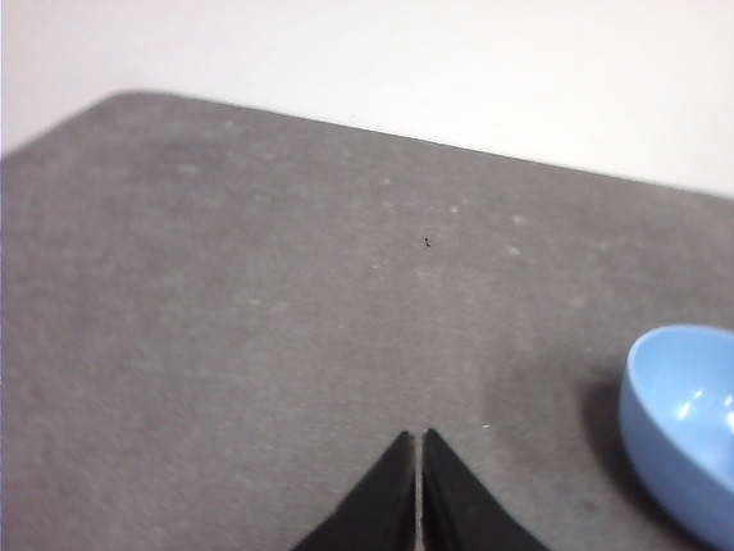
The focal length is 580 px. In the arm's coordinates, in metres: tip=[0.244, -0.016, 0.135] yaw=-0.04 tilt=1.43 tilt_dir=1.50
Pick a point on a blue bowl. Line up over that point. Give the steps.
Blue bowl: at (732, 444)
Where the gripper would land: below the image
Offset right in the image ≈ 0.193 m
Offset up in the image ≈ 0.151 m
Image right, in the arm's axes = (cos(yaw), sin(yaw)) = (cos(-0.04), sin(-0.04)) = (0.999, -0.040)
Image up, in the arm's axes = (-sin(yaw), cos(yaw)) = (0.040, 0.999)
Move = offset right × image right + offset up × image up = 0.193 × (0.999, -0.040) + 0.151 × (0.040, 0.999) = (0.199, 0.143) m
New position = tip + move = (0.244, -0.016) + (0.199, 0.143) = (0.443, 0.127) m
Length of the move = √(0.199² + 0.143²) = 0.245 m
Lined up before the move (within 0.02 m)? 0.245 ≥ 0.02, so no
